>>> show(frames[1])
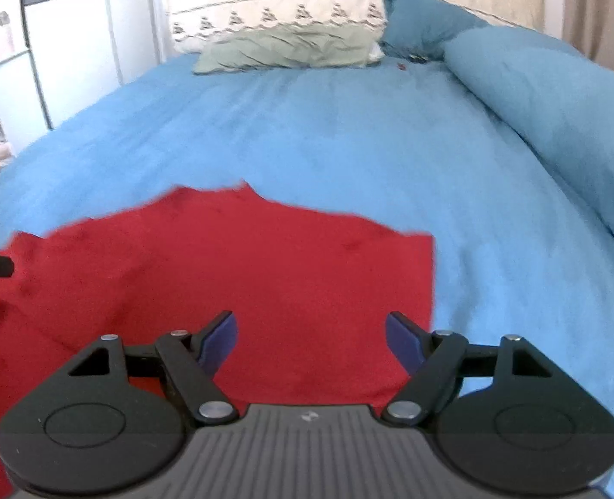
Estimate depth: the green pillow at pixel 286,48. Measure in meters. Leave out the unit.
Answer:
0.827
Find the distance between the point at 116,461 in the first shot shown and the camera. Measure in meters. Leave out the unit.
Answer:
0.039
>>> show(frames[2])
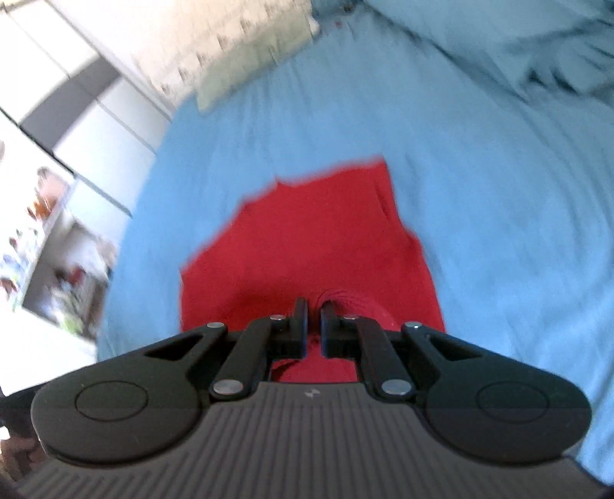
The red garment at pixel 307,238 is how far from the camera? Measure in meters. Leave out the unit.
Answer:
0.434
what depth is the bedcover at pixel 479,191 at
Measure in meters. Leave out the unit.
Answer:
0.316
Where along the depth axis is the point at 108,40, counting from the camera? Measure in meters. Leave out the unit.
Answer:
1.013
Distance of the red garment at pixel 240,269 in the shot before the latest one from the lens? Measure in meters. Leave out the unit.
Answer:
0.246
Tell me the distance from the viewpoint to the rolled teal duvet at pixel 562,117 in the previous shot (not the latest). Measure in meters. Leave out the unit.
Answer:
0.343
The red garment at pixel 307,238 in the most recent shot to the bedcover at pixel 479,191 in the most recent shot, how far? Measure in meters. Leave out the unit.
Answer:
0.256
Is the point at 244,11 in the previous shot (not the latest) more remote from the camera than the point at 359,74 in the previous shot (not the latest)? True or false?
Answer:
True.
